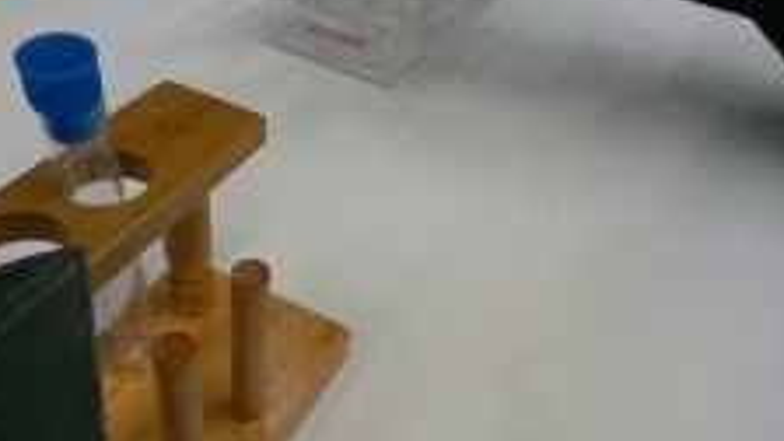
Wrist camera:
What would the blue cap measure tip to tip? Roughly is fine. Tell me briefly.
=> Probably 2 centimeters.
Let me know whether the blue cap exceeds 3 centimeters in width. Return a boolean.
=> false
